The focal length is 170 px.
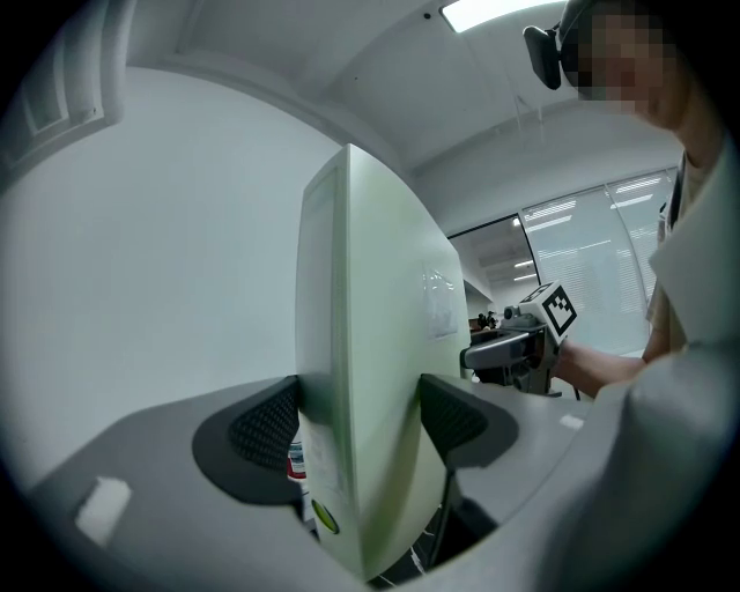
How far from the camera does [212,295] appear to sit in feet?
1.363

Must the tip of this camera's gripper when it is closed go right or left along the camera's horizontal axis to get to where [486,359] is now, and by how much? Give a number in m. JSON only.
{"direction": "right", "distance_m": 0.135}

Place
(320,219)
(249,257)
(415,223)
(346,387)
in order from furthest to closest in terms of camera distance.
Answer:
(249,257), (415,223), (320,219), (346,387)

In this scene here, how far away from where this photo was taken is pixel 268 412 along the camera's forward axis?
55 mm

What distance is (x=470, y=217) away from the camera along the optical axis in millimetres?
1882

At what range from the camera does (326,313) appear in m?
0.071

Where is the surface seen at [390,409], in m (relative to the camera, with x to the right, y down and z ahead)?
(0.010, 0.056, 0.075)

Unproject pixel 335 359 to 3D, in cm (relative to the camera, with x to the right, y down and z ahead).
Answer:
(-1.3, 2.5, 6.5)

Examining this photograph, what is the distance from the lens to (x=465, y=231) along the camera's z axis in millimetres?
1931

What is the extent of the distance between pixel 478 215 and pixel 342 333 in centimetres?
241.4

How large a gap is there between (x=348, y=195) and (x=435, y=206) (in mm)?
2578

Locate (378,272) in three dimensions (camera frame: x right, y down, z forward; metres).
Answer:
(0.005, -0.010, 0.082)

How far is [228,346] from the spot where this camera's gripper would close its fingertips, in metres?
0.540

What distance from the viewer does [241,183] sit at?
509mm

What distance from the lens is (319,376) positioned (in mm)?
71

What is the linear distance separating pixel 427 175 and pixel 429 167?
13.1 cm

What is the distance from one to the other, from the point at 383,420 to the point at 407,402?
0.068 feet

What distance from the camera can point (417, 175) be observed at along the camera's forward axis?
2343 millimetres

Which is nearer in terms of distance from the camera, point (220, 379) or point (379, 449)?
point (379, 449)

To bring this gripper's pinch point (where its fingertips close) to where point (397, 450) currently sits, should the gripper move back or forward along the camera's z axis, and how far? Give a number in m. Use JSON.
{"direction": "back", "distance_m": 0.035}

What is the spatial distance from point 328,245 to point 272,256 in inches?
24.08

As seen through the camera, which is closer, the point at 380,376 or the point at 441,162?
the point at 380,376

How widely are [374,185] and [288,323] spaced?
1.945ft

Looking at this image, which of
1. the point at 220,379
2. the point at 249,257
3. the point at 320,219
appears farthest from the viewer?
the point at 249,257

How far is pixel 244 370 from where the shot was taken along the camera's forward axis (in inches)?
17.45

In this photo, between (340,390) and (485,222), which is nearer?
(340,390)

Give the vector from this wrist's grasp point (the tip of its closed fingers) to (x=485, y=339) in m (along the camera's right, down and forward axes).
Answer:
(0.179, 0.019, 0.135)
